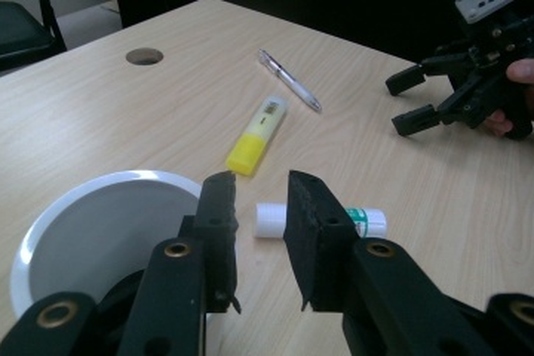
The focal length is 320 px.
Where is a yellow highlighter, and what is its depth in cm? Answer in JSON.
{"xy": [244, 157], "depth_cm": 28.8}
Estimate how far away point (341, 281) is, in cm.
7.7
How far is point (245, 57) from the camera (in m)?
0.45
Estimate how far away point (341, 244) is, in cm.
7.4
